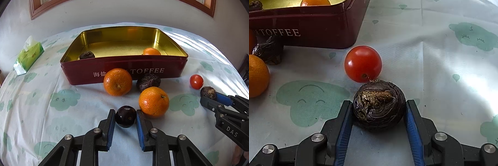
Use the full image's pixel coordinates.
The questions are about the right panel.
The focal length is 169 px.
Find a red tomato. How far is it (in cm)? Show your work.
Position in the image: (363, 63)
Opposite edges: (344, 66), (382, 62)
Apparent size = sqrt((382 - 344)**2 + (66 - 62)**2) = 38 px
Real size ~ 3.0 cm
Distance from the camera = focal length * real size / apparent size = 169 * 3.0 / 38 = 13.3 cm
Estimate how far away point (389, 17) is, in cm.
20.3
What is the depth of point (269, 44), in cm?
14.3
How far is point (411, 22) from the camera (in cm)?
19.7
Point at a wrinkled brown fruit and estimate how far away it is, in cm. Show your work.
Position in the image: (378, 108)
Opposite edges: (353, 112), (405, 97)
Apparent size = sqrt((405 - 353)**2 + (112 - 97)**2) = 54 px
Real size ~ 3.7 cm
Distance from the camera = focal length * real size / apparent size = 169 * 3.7 / 54 = 11.6 cm
